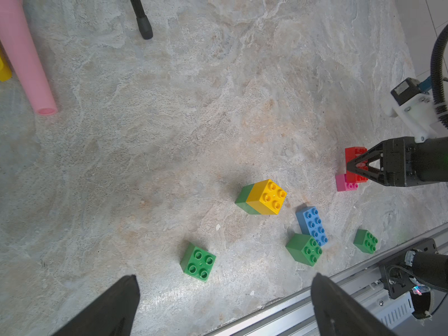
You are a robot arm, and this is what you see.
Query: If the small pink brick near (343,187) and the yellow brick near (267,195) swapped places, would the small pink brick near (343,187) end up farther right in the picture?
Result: no
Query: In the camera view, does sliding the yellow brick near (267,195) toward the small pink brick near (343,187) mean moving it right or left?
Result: right
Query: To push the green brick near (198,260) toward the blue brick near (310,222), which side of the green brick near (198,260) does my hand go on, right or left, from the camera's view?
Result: left
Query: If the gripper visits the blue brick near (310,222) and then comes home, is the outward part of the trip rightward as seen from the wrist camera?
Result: yes
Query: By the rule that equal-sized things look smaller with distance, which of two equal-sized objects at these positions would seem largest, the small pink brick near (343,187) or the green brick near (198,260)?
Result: the green brick
